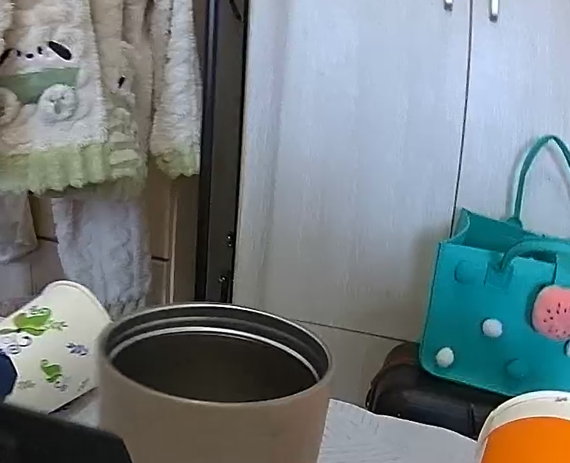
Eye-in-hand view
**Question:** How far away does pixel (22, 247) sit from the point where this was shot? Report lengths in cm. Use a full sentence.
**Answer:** In camera coordinates, pixel (22, 247) has a depth of 121.1 cm.

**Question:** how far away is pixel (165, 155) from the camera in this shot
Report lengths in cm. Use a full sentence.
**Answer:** The distance between the lens and pixel (165, 155) is 90.2 cm.

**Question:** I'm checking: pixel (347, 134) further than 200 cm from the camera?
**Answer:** No.

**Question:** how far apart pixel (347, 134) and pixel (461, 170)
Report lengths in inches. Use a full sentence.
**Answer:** A string stretched from pixel (347, 134) to pixel (461, 170) would measure 7.3 in.

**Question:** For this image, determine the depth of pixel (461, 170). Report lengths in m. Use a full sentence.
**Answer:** Pixel (461, 170) lies at roughly 0.884 m from the camera.

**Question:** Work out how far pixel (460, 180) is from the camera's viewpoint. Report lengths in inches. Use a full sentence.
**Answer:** Along the camera's viewing axis, pixel (460, 180) is 35.0 in out.

